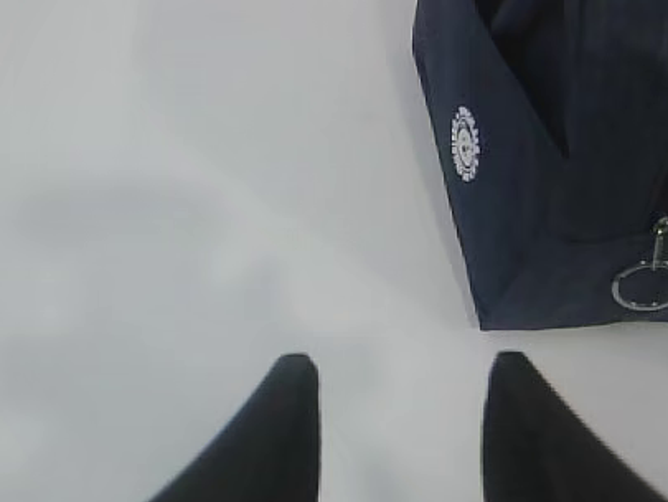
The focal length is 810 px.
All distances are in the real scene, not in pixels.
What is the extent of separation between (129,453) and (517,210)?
0.610 ft

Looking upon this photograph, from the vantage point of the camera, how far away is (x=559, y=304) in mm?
341

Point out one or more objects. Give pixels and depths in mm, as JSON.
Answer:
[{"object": "bag", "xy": [584, 76], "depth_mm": 258}]

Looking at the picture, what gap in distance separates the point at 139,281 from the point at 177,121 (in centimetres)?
10.4

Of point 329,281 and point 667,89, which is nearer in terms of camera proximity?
point 667,89

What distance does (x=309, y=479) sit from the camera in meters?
0.111

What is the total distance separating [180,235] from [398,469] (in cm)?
15.7

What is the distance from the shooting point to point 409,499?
33.2cm

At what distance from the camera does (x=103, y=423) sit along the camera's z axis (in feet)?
1.160

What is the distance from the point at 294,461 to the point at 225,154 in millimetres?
352

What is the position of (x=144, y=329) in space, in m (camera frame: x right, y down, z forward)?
(-0.085, 0.035, 0.378)

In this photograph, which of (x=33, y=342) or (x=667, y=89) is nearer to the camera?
(x=667, y=89)

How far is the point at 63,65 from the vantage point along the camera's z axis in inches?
18.77

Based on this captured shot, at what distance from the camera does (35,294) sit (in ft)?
1.279

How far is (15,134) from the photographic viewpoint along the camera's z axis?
447mm

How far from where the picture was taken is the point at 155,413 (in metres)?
0.355

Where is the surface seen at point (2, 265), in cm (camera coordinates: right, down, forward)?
(-15.7, 0.6, 40.0)
